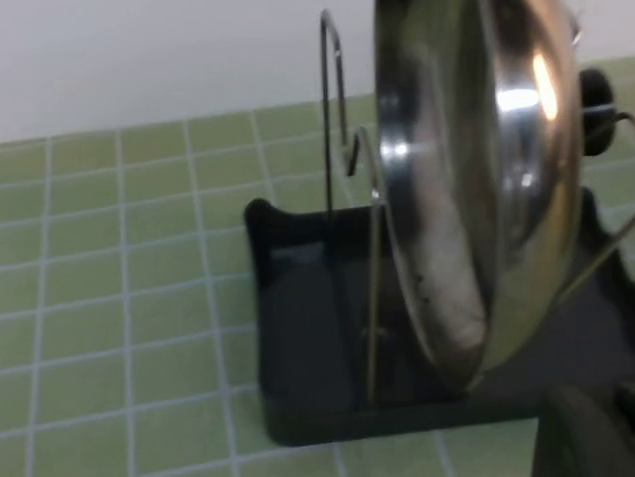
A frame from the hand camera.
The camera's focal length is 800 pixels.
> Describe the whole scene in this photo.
A shiny metal lid or pan with a dark knob is propped upright in a wire stand over a black tray. The tray rests on a surface of green square tiles with pale grout lines, with a plain light wall behind it. A dark, blurry shape shows at the lower right edge.
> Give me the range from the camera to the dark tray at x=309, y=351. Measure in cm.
Approximately 45.0 centimetres.
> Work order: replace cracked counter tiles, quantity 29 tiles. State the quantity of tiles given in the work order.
The work order gives a quantity of 29 tiles.
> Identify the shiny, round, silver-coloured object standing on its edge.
It looks like a metal pan lid.
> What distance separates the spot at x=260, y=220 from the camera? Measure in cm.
Maybe 49.4 centimetres.
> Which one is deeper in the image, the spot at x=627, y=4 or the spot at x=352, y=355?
Probably the spot at x=627, y=4.
